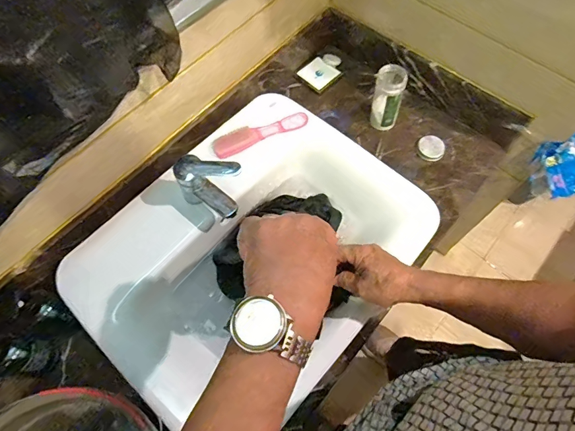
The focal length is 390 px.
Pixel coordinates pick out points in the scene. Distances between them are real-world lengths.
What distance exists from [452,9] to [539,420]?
27.71 inches

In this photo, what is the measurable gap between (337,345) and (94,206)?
528 mm

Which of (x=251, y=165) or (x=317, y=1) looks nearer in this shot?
(x=251, y=165)

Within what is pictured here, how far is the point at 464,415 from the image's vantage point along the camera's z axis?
1.054 feet

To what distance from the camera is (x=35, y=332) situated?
29.50 inches

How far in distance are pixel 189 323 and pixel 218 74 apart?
0.51 metres

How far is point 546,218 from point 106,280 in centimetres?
150.3

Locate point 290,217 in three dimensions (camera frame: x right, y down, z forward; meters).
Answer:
(0.003, 0.001, 0.362)

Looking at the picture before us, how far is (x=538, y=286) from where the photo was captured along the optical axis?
18.28 inches

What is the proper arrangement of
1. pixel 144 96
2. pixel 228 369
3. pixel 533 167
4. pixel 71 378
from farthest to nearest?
pixel 533 167 → pixel 71 378 → pixel 144 96 → pixel 228 369

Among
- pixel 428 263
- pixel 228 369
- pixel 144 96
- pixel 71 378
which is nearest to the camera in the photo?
pixel 228 369

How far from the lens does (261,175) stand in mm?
793

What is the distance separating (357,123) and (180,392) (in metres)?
0.64

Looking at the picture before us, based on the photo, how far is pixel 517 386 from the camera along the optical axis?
0.32m

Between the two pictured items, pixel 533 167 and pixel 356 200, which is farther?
pixel 533 167

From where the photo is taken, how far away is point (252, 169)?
2.581 feet

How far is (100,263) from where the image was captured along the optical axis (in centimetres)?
70.1

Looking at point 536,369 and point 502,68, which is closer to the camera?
point 536,369

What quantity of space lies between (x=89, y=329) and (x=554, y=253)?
150.8cm

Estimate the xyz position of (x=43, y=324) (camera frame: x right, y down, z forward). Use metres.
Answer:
(-0.450, 0.200, 0.761)

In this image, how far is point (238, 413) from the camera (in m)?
0.28

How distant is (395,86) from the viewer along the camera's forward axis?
29.78 inches

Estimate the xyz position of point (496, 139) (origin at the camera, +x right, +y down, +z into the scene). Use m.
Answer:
(0.470, -0.171, 0.847)
